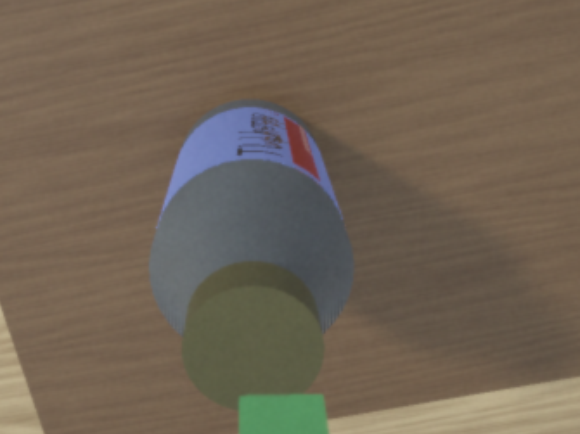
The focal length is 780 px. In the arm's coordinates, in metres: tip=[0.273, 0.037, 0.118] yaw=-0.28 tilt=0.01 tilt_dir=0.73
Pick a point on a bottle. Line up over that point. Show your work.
Bottle: at (250, 253)
Spot straight below the gripper: (341, 125)
Error right in the picture: about -0.034 m
Error up in the picture: about -0.001 m
Picture right, in the arm's axes = (cos(yaw), sin(yaw)) = (cos(-0.28), sin(-0.28)) = (0.961, -0.276)
Picture up, in the arm's axes = (-sin(yaw), cos(yaw)) = (0.276, 0.961)
Move = error right * picture right + error up * picture up = -0.034 * (0.961, -0.276) + (-0.001) * (0.276, 0.961) = (-0.033, 0.008) m
Goal = tip + move = (0.273, 0.037) + (-0.033, 0.008) = (0.240, 0.045) m
Length of the move = sqrt((-0.033)^2 + 0.008^2) = 0.034 m
Lined up before moving (within 0.02 m)? 0.034 >= 0.02, so no
